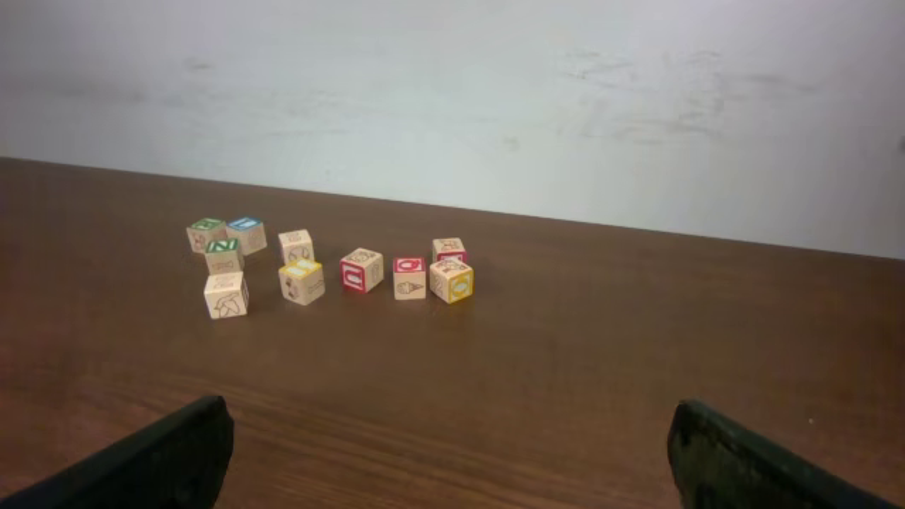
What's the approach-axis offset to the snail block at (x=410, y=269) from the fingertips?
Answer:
Around 0.320 meters forward.
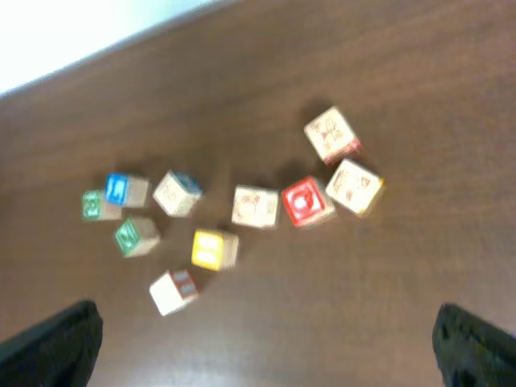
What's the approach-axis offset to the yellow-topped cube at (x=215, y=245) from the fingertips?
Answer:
Around 0.194 meters forward.
